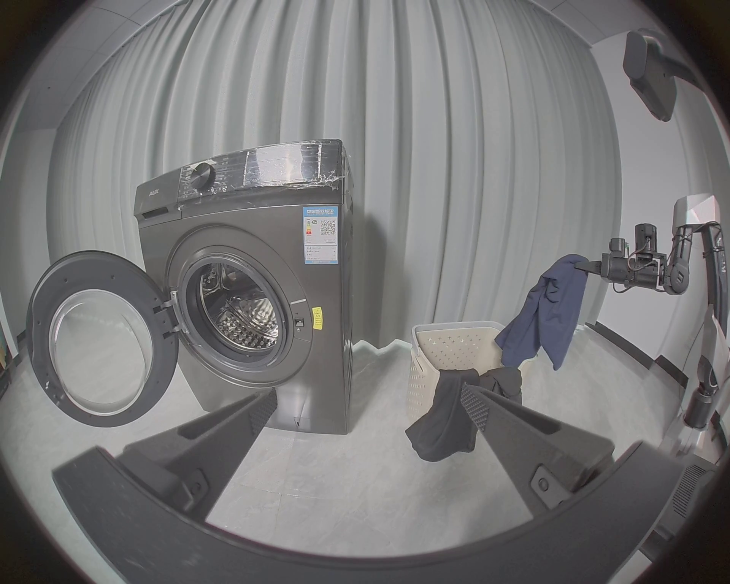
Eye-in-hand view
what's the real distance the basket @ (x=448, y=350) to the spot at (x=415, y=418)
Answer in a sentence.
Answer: The Euclidean distance from the basket @ (x=448, y=350) to the spot at (x=415, y=418) measures 27.8 centimeters.
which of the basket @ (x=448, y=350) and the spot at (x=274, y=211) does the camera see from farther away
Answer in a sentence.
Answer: Between the basket @ (x=448, y=350) and the spot at (x=274, y=211), the object deeper in the scene is the basket @ (x=448, y=350).
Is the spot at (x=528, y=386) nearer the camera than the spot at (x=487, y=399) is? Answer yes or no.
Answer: no
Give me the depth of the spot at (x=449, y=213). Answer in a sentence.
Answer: Measured from the camera, the spot at (x=449, y=213) is 90.9 centimeters away.
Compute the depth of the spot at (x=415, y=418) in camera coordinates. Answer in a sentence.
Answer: The estimated depth of the spot at (x=415, y=418) from the camera is 59.5 centimeters.
